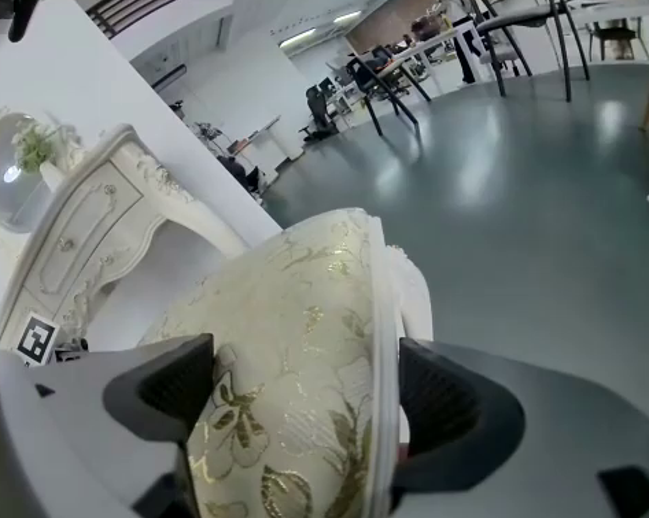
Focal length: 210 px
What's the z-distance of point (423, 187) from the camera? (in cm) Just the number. 81
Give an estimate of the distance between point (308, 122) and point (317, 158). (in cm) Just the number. 159
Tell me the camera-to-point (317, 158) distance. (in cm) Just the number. 225
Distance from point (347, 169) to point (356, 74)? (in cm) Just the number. 70
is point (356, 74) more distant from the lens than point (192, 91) Nope.
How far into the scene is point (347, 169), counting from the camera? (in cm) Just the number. 145
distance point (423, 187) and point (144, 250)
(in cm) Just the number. 97
